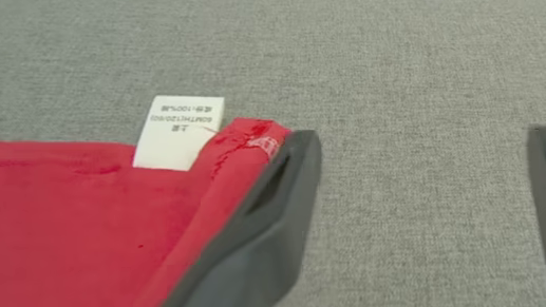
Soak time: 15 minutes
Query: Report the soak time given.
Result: The soak time is 15 minutes.
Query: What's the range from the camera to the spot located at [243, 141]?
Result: 20.1 centimeters.
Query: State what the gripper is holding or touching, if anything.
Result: The edge of a red cloth
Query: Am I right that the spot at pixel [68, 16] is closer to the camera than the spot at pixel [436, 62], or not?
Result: No.
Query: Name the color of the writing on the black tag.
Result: The tag is white; its writing is dark.
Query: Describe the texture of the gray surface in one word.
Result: Woven
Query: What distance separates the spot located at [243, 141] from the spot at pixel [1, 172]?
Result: 8.5 centimeters.
